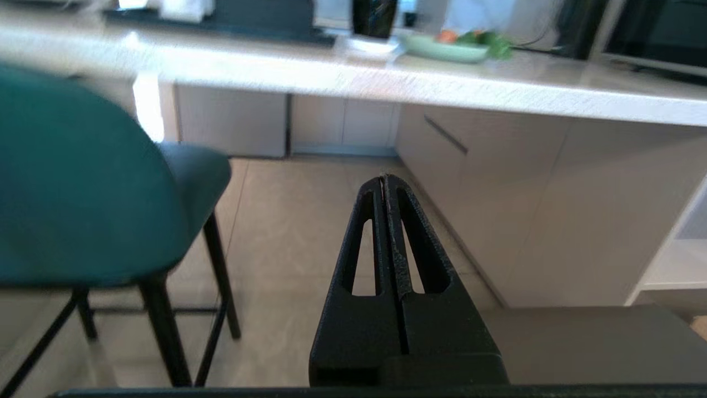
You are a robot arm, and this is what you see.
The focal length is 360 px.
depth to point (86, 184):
397 mm
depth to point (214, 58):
434 mm
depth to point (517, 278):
1195 mm
